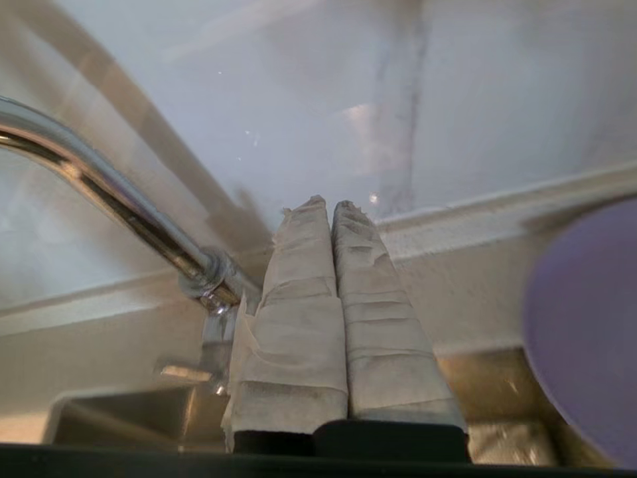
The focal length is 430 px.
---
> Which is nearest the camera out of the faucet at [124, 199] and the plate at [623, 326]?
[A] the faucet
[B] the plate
A
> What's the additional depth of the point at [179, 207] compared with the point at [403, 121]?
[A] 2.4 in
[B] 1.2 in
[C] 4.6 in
A
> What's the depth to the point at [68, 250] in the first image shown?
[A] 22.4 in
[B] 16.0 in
B
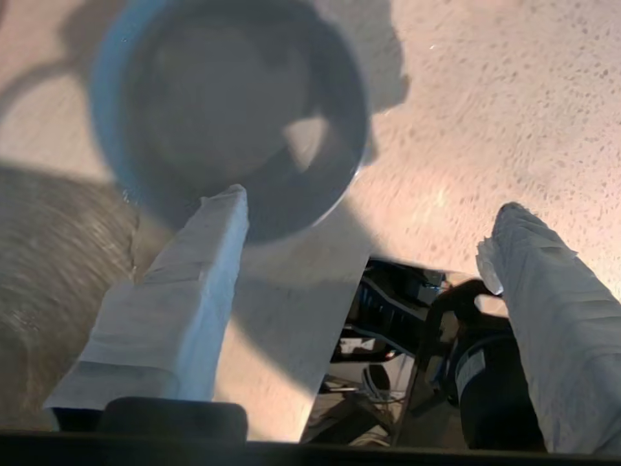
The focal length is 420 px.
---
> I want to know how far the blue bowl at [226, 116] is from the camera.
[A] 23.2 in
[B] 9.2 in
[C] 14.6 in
B
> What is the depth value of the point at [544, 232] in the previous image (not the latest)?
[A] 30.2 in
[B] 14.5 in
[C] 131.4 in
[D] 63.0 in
B
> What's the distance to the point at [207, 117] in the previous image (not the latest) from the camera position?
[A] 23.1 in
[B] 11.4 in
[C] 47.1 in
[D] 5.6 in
B
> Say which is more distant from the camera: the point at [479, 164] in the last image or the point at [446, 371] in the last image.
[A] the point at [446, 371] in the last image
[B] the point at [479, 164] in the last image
A
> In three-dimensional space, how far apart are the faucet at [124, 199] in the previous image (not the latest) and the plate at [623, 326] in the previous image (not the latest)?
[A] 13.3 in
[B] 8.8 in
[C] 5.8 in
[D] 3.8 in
A
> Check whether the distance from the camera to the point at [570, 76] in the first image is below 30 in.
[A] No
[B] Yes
B
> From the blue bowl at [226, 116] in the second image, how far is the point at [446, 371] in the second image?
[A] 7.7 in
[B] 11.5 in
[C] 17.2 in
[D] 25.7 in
B
